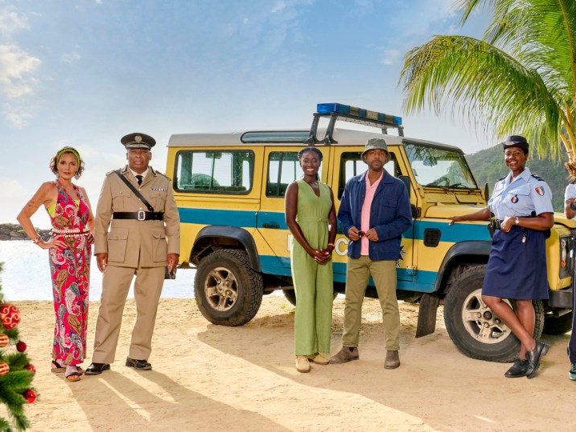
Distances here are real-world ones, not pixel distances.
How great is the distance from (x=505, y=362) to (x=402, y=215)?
177 centimetres

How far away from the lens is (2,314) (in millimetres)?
3923

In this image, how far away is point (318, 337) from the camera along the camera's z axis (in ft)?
20.3

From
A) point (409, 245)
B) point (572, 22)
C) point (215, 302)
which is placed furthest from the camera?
point (572, 22)

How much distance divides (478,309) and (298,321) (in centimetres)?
177

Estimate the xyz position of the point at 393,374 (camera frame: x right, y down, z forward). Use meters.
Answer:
(0.95, 1.43, 5.99)

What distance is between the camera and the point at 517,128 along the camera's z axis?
435 inches

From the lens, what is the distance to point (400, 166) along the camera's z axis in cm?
673

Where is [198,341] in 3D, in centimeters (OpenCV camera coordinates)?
(-101, 141, 756)

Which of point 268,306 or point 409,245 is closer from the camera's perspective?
point 409,245

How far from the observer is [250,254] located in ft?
25.5

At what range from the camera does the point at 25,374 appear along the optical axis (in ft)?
12.7

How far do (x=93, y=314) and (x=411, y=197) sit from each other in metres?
5.53

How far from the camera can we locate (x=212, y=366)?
6369 millimetres

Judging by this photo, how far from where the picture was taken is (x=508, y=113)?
1054 centimetres

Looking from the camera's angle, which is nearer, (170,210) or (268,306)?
(170,210)

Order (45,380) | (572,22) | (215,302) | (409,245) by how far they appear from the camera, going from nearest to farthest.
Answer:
(45,380), (409,245), (215,302), (572,22)

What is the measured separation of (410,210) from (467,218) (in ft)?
1.80

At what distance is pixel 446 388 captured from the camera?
5.50 meters

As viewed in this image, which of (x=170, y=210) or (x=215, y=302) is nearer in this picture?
(x=170, y=210)

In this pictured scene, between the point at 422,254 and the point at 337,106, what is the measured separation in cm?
182

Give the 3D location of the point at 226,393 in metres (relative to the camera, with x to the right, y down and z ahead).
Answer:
(-0.49, 1.43, 5.41)

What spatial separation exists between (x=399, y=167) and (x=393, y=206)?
0.90 meters
